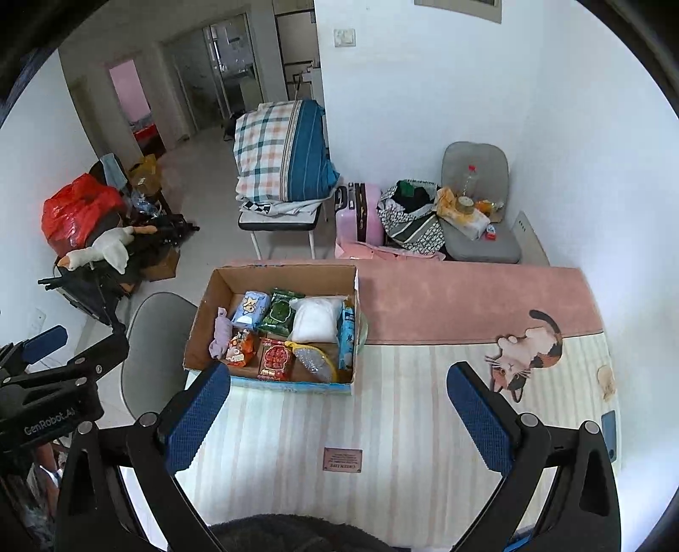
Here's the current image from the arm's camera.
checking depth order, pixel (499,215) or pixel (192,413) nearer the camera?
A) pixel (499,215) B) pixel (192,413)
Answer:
B
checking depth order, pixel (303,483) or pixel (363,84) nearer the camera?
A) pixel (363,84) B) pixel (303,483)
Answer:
B
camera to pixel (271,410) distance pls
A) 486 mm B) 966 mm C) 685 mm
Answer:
A
